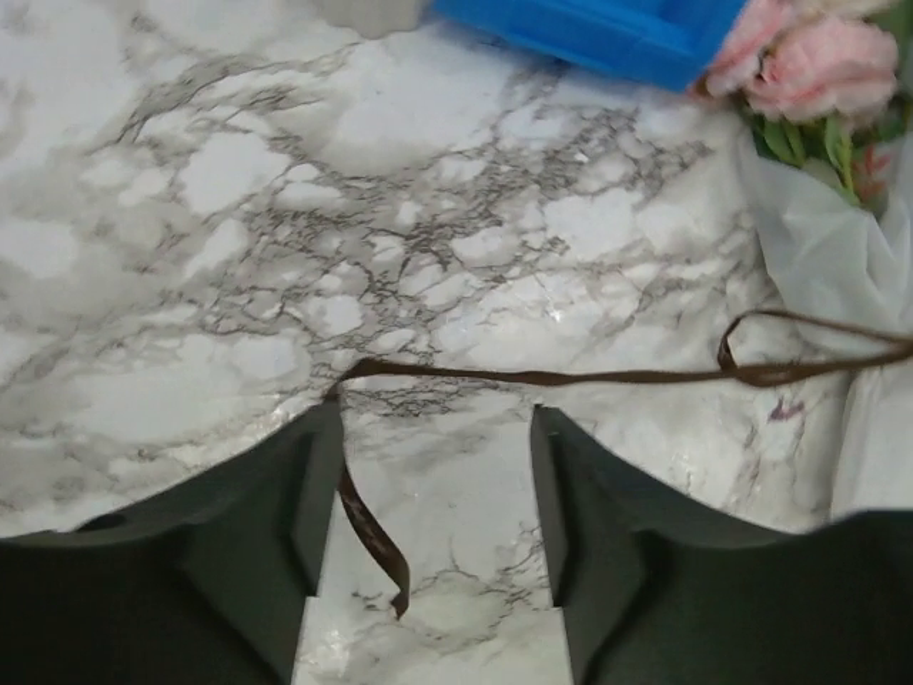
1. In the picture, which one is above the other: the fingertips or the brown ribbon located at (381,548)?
the fingertips
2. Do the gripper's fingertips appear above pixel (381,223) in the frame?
nope
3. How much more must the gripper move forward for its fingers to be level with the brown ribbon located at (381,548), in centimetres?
2.6
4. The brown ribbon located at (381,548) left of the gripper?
yep
